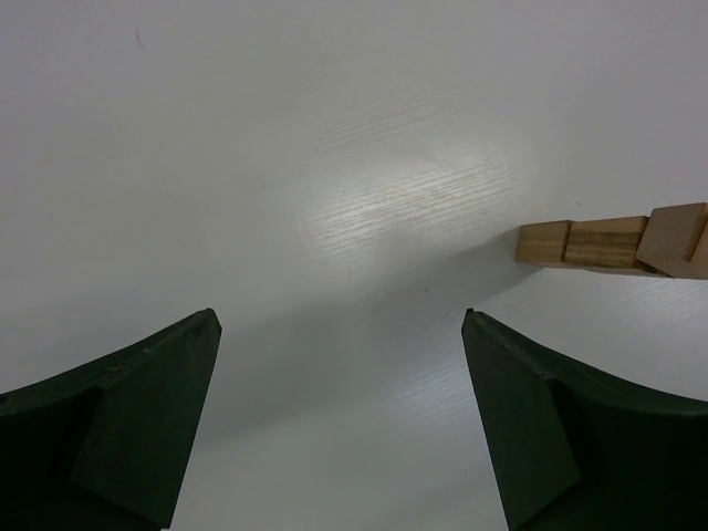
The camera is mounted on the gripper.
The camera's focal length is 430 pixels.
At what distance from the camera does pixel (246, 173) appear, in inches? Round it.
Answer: 12
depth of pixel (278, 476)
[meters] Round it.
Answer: 0.32
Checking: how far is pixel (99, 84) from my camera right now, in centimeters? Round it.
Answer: 29
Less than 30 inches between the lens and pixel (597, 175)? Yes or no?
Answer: yes
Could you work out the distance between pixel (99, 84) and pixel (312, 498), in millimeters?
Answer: 327
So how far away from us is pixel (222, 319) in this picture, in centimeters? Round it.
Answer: 31
